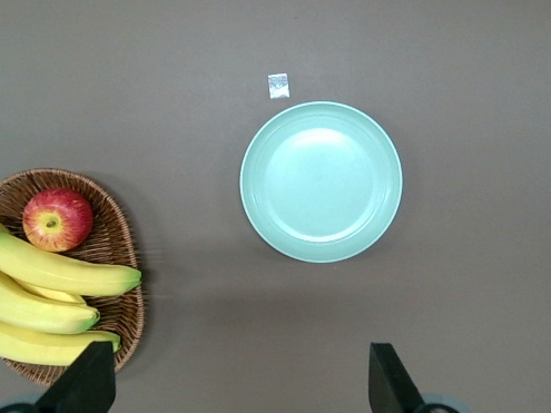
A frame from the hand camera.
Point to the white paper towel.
No white paper towel in view, so I can't say.
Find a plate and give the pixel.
<322, 180>
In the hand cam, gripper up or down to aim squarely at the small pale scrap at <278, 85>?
Direction: up.
